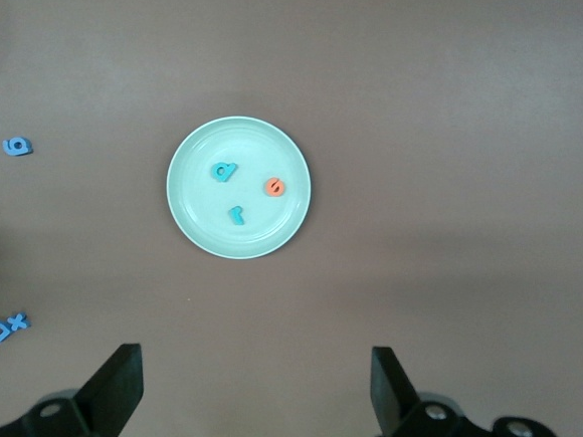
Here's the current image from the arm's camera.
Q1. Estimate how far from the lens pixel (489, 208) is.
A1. It's about 57.3 cm away.

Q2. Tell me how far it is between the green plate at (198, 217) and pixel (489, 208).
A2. ~42.4 cm

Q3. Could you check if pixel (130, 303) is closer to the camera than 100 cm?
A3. Yes.

